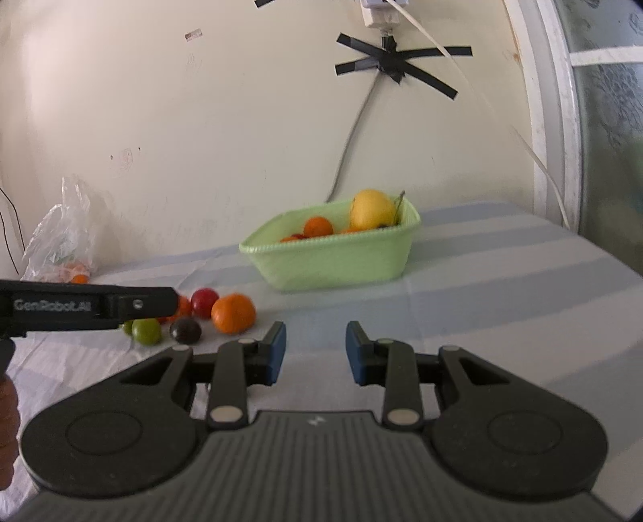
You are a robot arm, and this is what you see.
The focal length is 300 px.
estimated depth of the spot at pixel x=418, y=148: 43.4 cm
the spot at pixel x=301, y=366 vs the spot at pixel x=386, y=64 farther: the spot at pixel x=386, y=64
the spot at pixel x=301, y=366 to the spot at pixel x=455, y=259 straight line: 18.9 cm
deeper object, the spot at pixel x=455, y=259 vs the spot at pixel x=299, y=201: the spot at pixel x=299, y=201
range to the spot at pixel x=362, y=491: 3.7 cm
